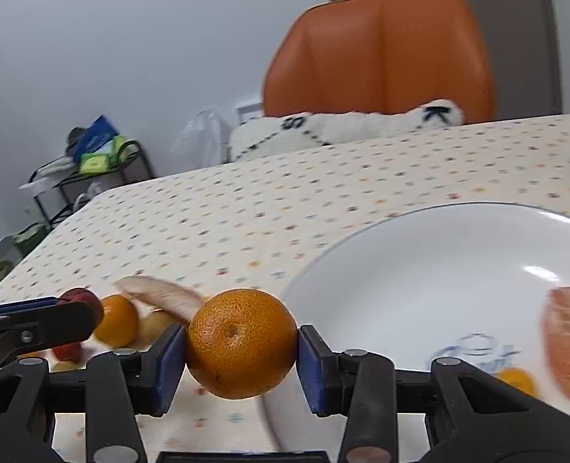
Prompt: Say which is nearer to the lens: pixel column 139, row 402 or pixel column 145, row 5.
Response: pixel column 139, row 402

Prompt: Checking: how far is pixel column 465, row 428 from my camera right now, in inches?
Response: 2.5 inches

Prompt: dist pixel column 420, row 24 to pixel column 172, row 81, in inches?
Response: 52.8 inches

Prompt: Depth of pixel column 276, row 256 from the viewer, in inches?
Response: 13.3 inches

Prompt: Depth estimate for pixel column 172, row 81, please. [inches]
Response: 69.4 inches

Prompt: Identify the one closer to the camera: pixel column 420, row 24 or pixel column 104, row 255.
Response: pixel column 104, row 255

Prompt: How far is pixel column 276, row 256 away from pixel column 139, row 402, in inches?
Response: 9.8 inches

